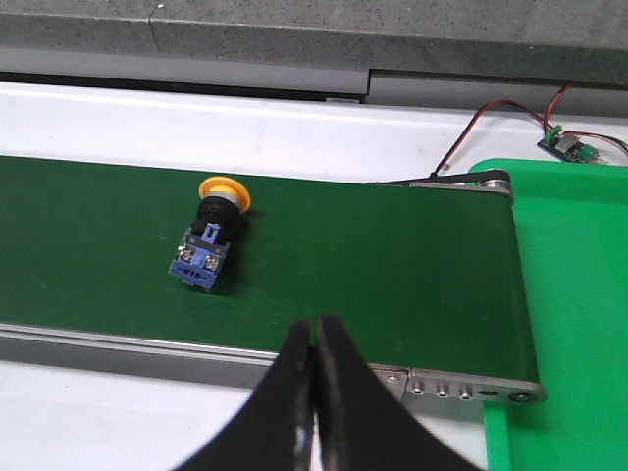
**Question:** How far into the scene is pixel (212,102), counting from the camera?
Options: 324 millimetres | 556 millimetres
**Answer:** 556 millimetres

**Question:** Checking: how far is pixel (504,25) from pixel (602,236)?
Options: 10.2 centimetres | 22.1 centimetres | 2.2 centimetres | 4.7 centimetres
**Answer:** 22.1 centimetres

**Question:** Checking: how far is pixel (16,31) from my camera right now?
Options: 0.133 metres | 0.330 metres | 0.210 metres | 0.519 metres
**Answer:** 0.519 metres

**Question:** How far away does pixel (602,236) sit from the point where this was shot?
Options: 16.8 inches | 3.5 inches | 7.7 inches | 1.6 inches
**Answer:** 16.8 inches

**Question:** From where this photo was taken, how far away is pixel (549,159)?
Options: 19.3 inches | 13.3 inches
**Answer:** 19.3 inches

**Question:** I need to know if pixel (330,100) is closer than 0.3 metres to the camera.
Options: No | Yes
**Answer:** No

